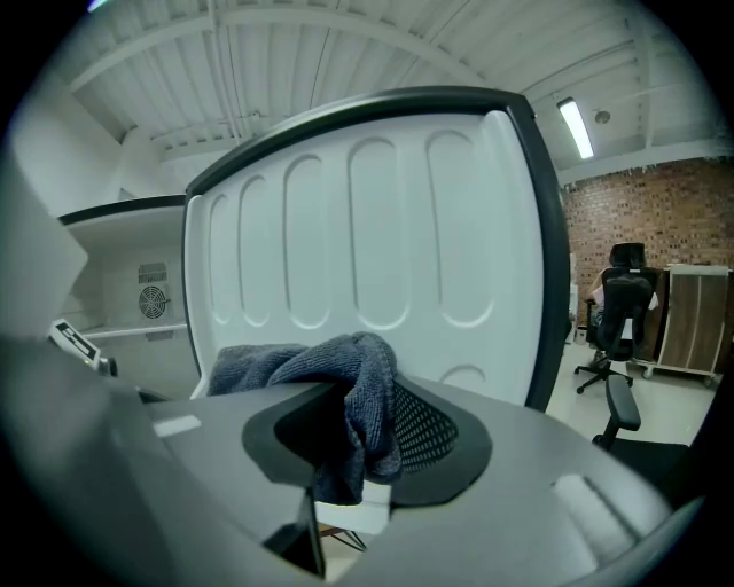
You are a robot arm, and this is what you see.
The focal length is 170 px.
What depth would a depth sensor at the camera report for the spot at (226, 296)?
15.7 centimeters

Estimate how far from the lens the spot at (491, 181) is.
9.7 centimeters

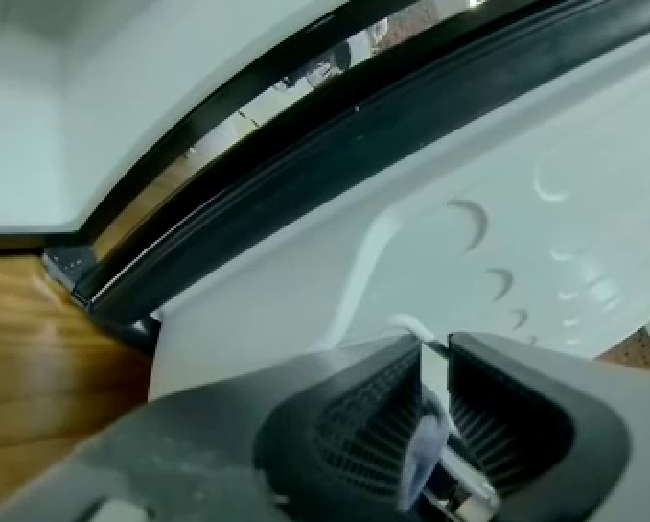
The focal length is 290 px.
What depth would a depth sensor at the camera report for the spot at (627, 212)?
12.0 centimeters

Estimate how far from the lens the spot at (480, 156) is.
8.2 centimeters

